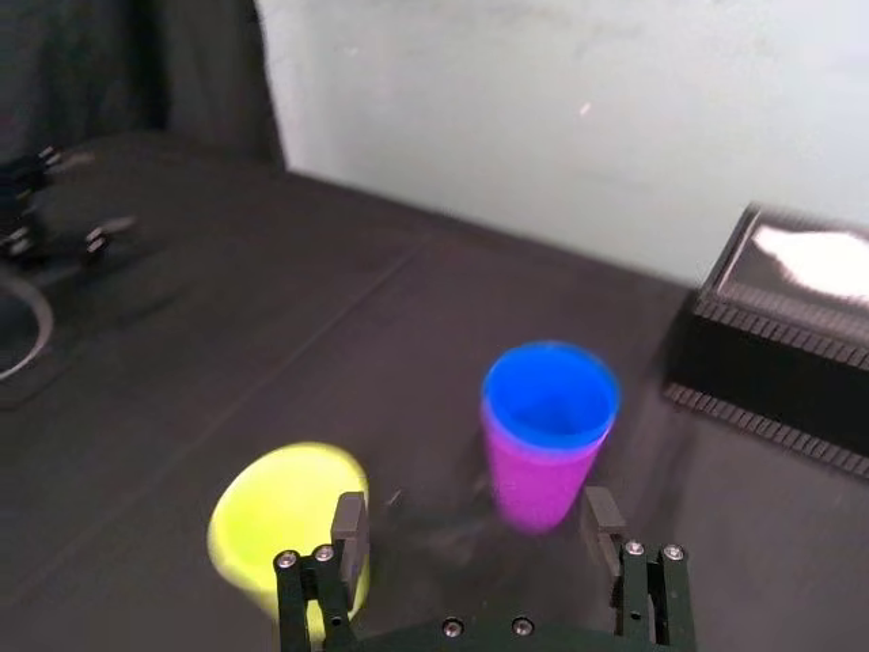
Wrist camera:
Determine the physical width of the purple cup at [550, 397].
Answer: 5.7 cm
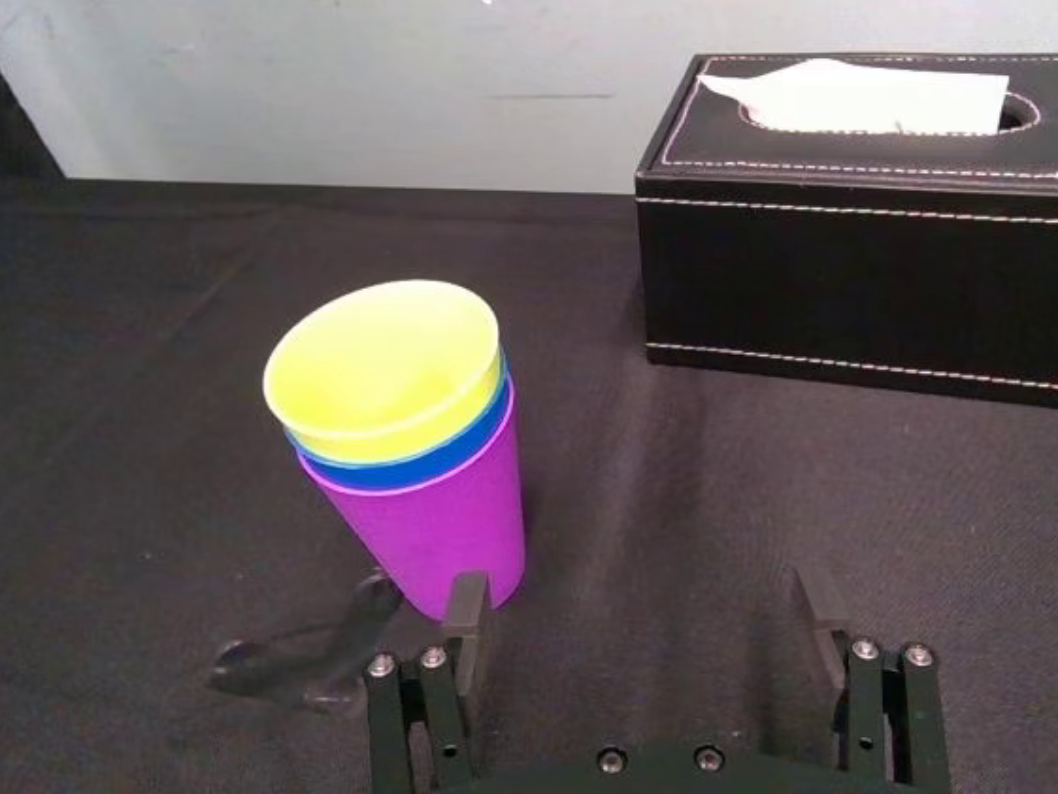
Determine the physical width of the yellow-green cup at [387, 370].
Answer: 6.0 cm
